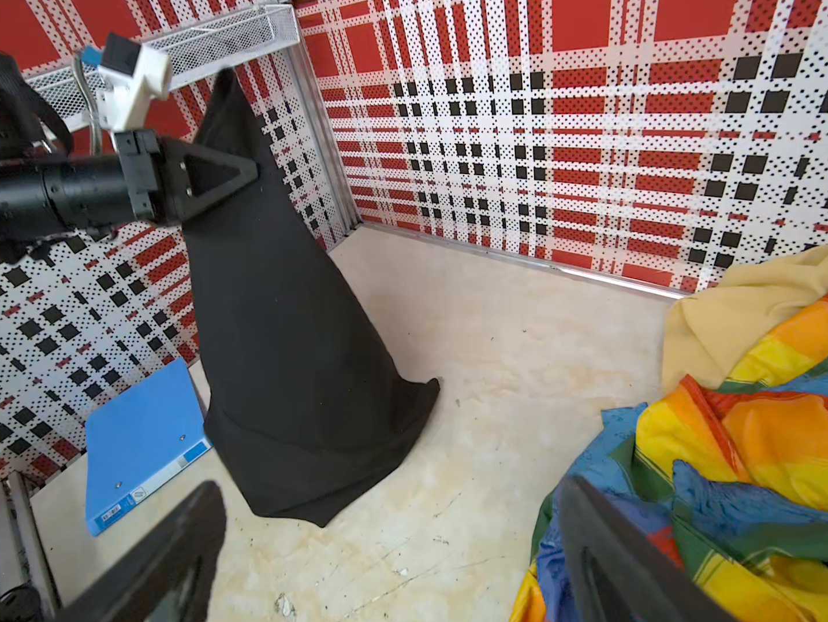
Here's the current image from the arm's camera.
Estimate how far from the lens the rainbow-patchwork cloth @ 776,477 is. (in mm) -> 306
Figure out whether the large plain matte black cloth @ 314,422 lies left or right of the hand. -> left
Ignoring left-right and up-down, how far ahead of the fingers along the gripper's axis is the large plain matte black cloth @ 314,422? (in mm) -> 238
The rainbow-patchwork cloth @ 776,477 sideways from the fingers: how far? (in mm) -> right by 303
